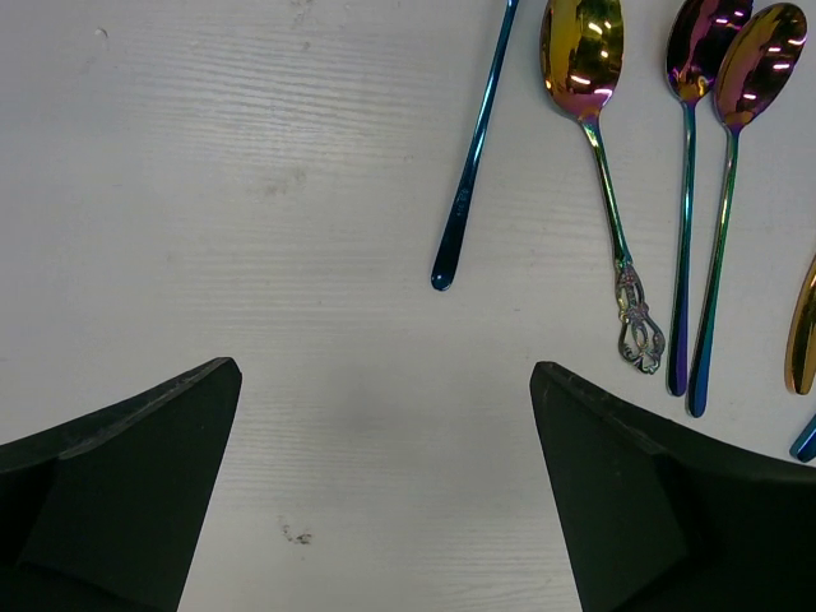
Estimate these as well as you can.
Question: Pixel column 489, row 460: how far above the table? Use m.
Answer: 0.000 metres

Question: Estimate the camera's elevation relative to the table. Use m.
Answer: 0.254 metres

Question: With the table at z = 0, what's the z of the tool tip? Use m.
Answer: 0.109 metres

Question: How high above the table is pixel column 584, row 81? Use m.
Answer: 0.018 metres

